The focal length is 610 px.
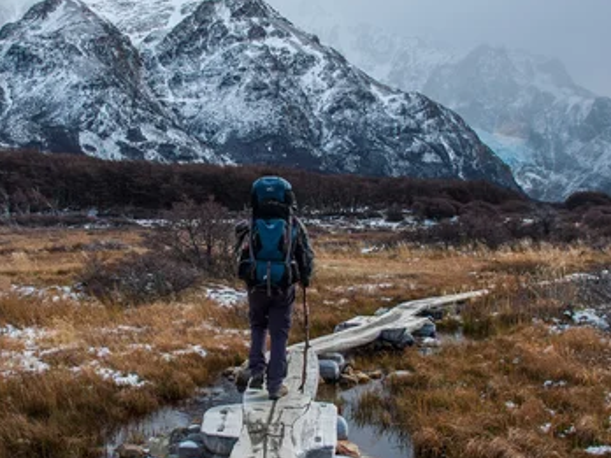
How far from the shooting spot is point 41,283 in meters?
16.5

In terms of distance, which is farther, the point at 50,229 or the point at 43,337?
the point at 50,229

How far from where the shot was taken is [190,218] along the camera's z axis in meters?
19.9

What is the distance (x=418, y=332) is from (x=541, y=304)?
11.2 feet

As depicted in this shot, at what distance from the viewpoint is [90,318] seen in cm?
1170

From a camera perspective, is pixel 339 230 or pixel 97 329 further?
pixel 339 230

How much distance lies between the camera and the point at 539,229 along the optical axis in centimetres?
3626

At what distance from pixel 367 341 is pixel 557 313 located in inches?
196

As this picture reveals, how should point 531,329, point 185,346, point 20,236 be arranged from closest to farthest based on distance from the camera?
1. point 185,346
2. point 531,329
3. point 20,236

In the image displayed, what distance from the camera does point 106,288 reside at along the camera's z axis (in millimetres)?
15102

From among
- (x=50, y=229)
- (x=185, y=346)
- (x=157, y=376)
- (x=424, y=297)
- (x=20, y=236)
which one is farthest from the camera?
(x=50, y=229)

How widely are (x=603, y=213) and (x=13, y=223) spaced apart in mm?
56222

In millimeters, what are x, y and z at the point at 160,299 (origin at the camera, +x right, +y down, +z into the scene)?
(-3544, 1723, 14505)

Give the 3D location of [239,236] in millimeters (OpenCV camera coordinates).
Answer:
(-824, 95, 7484)

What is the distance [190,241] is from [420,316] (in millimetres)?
9468

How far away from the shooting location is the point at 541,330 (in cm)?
1192

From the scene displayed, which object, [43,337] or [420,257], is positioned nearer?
[43,337]

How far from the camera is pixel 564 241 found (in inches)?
1343

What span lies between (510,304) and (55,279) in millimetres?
12577

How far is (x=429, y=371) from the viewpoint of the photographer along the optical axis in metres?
9.52

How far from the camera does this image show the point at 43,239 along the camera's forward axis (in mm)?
39150

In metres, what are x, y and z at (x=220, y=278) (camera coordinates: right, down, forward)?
(-2.68, 1.55, 18.73)

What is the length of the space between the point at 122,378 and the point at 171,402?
80cm
